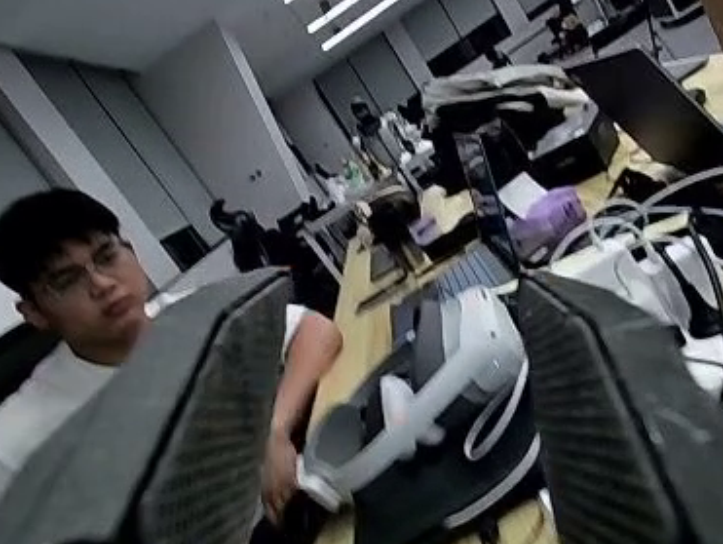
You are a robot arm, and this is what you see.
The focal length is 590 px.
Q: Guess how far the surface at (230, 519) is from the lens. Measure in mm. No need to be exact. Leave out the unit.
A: 75
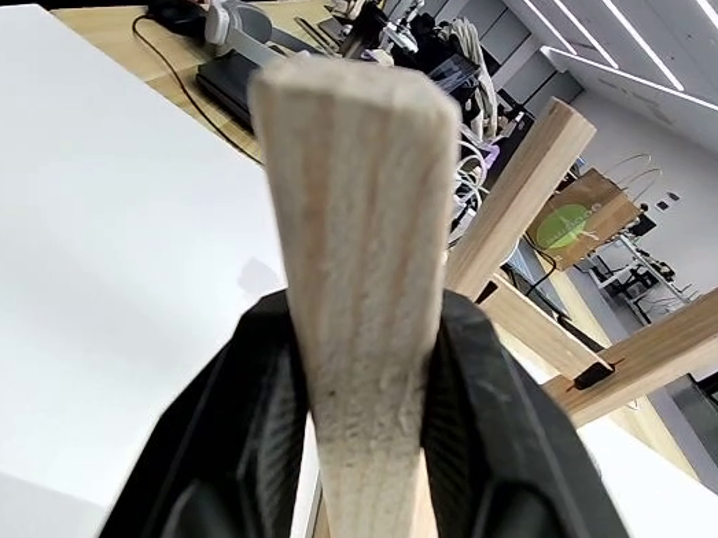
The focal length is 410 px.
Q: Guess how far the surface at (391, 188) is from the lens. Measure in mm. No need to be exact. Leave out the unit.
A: 56
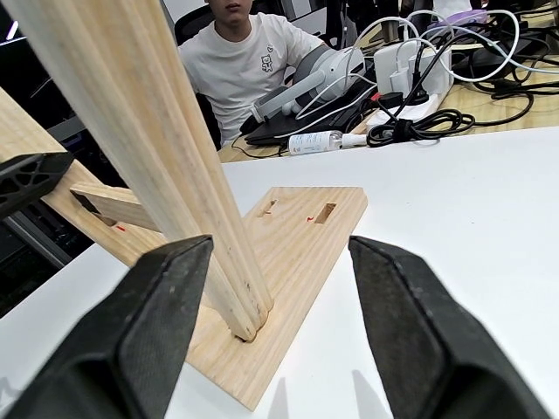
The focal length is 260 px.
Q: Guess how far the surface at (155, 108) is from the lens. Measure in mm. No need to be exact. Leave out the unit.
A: 102
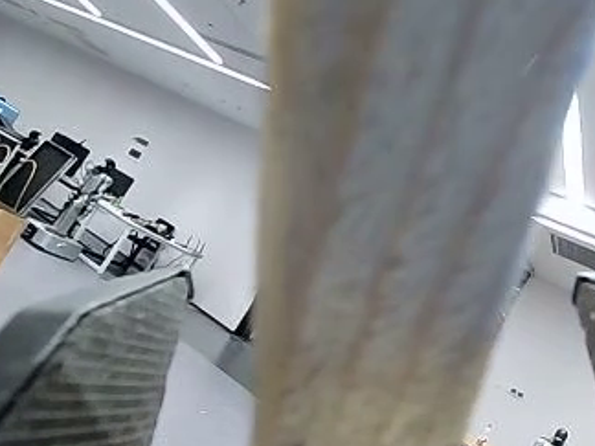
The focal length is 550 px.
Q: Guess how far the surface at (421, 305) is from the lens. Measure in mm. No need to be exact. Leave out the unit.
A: 62
